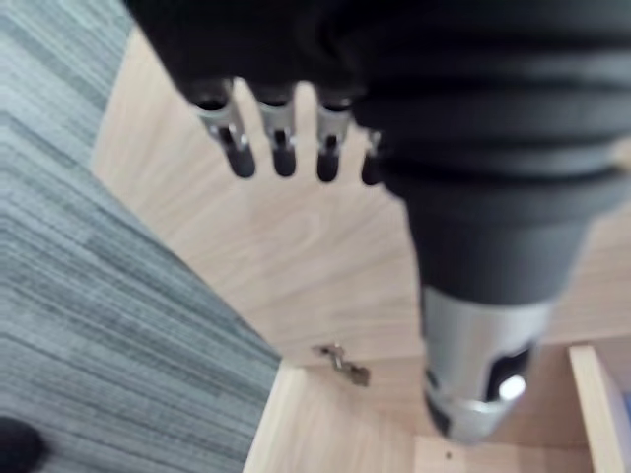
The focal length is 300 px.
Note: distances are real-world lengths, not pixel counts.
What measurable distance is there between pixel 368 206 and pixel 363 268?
0.244 ft

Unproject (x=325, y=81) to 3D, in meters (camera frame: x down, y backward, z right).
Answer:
(-0.035, -0.065, 0.001)

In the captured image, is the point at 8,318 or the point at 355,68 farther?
the point at 8,318

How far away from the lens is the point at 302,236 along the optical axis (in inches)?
11.93

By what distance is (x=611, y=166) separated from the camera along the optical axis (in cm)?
3.9

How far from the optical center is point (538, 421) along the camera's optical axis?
1.293ft

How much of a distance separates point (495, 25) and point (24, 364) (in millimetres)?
498

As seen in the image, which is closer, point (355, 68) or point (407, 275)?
point (355, 68)

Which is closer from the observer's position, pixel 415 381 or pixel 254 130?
pixel 254 130

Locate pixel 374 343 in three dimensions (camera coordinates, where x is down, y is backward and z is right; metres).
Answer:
(0.127, -0.377, 0.064)

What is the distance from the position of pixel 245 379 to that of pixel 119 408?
179 mm

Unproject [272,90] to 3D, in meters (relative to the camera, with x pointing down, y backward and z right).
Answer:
(-0.056, -0.109, -0.018)

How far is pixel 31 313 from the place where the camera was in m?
0.353

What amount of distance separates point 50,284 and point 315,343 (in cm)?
35.1

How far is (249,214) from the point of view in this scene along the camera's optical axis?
1.027 ft

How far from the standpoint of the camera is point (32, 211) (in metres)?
0.385

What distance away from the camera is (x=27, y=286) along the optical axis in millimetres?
358

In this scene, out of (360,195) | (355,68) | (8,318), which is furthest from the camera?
(8,318)

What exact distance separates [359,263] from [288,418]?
0.322 meters

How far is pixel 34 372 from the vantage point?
33.9 centimetres

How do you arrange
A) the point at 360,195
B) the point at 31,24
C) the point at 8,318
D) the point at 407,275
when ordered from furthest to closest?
the point at 31,24 → the point at 8,318 → the point at 407,275 → the point at 360,195

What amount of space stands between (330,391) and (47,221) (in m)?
0.495

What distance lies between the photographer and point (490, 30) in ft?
0.116
